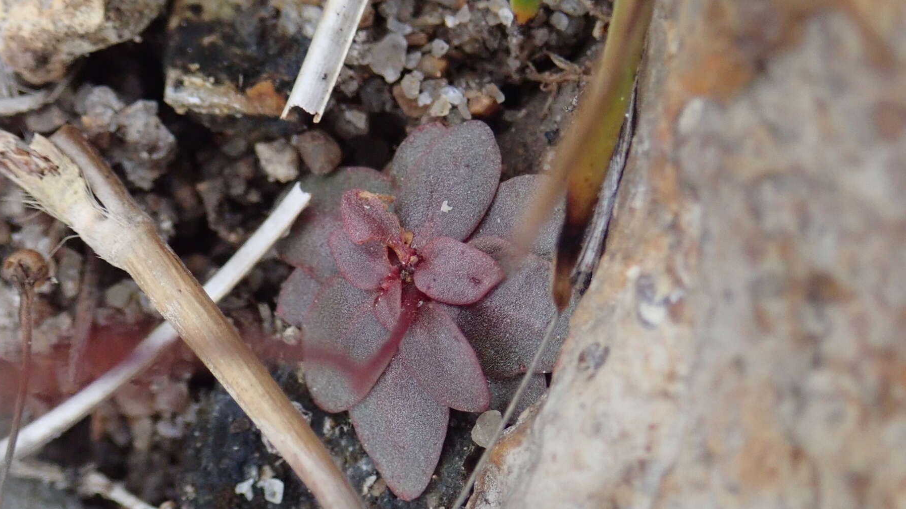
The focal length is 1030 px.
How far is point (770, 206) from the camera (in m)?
0.044
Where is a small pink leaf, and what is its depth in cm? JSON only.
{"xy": [402, 431], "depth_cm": 6.8}
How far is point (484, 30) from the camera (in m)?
0.074
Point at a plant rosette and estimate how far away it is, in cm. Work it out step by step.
Position in the image: (419, 294)
Edge pixels: (394, 493), (444, 127)
Size in pixels = sqrt((444 - 394)^2 + (493 - 127)^2) = 369 px
True size ≈ 2.5 cm
Depth = focal length * true size / size in pixels = 1030 * 2.5 / 369 = 7.0 cm
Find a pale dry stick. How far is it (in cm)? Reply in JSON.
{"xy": [104, 491], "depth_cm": 7.6}
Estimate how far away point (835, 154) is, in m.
0.042
